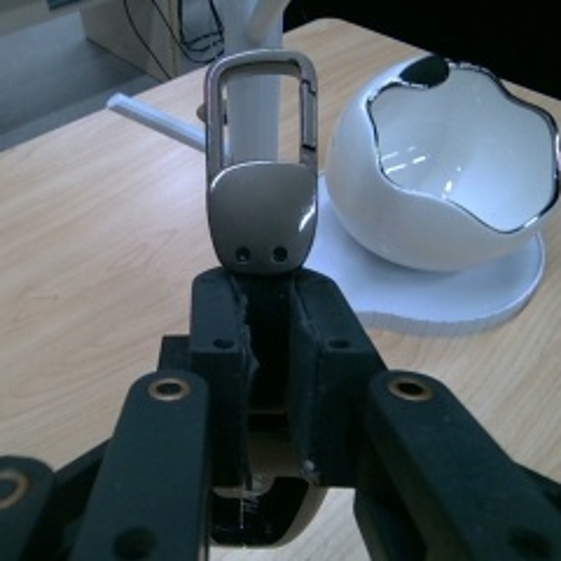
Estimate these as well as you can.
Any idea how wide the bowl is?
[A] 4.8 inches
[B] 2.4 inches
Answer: [A] 4.8 inches
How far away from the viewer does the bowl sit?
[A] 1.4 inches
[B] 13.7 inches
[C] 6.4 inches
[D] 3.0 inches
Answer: [B] 13.7 inches
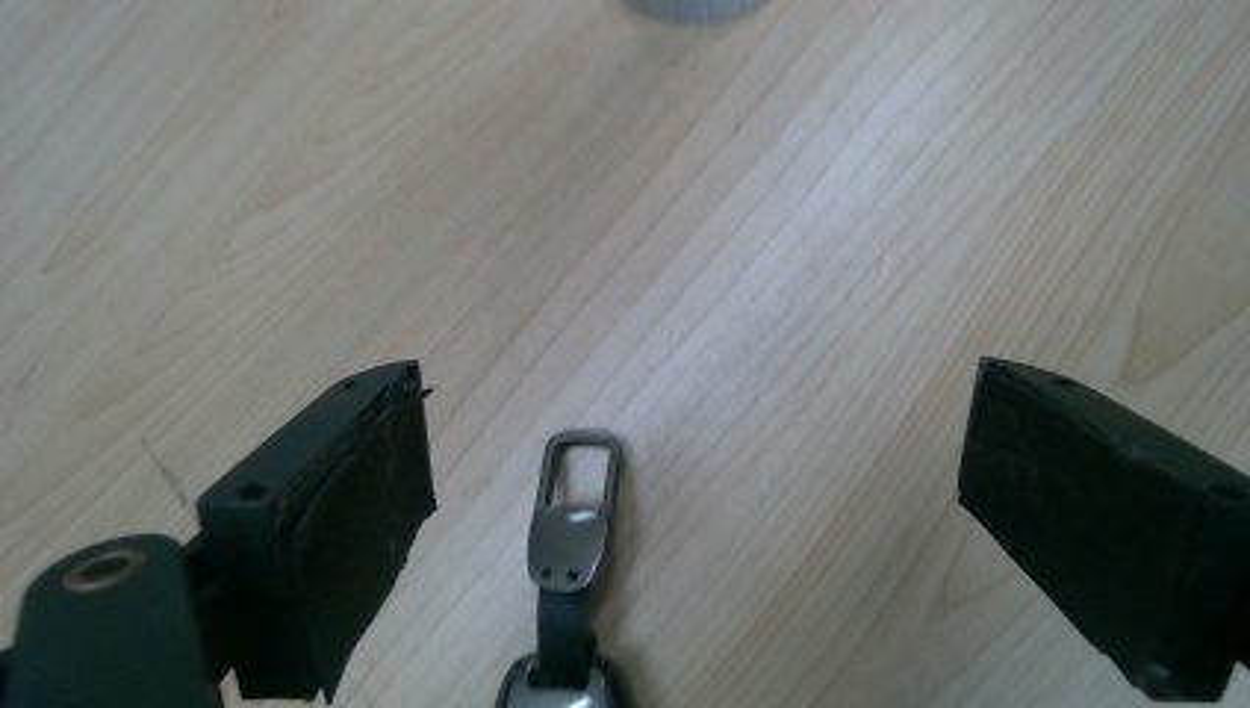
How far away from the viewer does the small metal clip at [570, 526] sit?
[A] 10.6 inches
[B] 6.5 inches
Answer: [B] 6.5 inches
